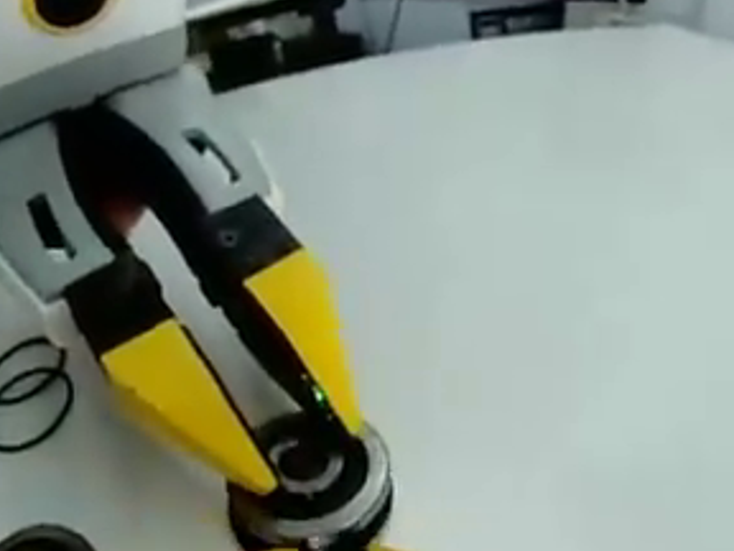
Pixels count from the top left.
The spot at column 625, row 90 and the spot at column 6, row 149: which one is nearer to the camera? The spot at column 6, row 149
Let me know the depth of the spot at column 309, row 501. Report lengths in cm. About 11.8 cm
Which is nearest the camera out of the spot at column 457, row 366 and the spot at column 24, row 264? The spot at column 24, row 264
